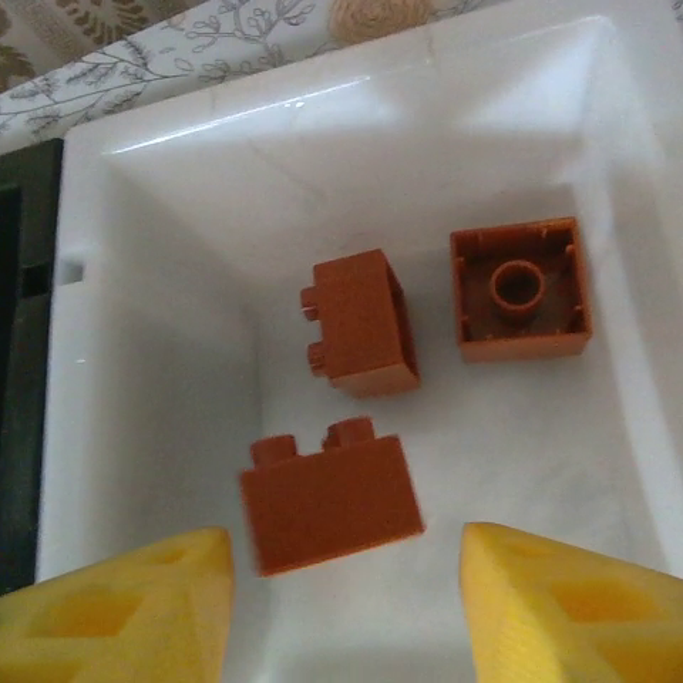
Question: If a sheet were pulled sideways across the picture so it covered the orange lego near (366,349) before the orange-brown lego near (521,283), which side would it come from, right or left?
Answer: Left

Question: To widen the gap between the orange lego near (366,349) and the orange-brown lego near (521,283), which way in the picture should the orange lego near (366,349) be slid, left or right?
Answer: Left

